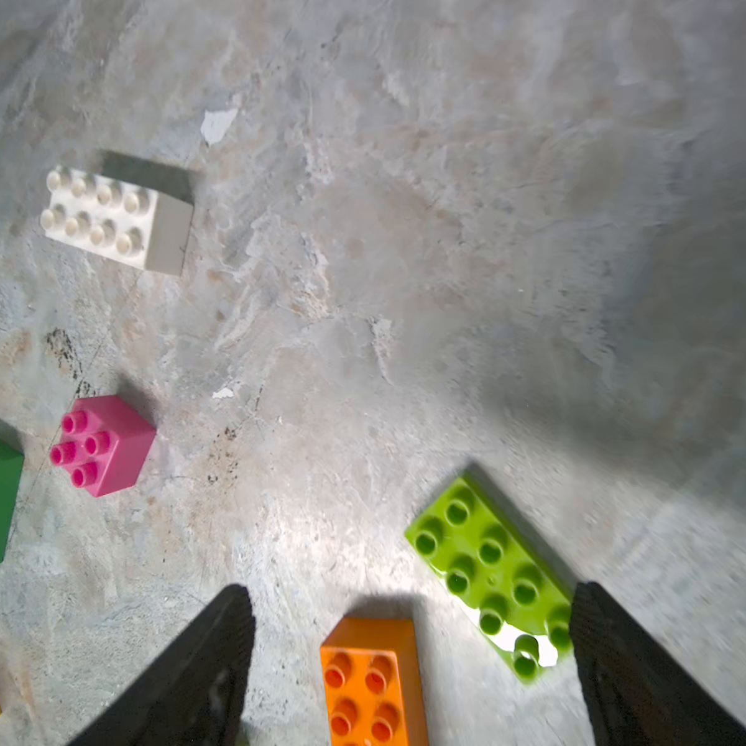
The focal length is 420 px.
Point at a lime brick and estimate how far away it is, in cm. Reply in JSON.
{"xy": [470, 545], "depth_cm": 15.5}
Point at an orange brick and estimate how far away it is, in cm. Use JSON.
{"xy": [367, 651], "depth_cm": 16.0}
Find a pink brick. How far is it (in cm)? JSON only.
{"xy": [105, 444], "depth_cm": 19.3}
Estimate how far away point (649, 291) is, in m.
0.15
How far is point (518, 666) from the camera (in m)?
0.14
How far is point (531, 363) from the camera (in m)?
0.16
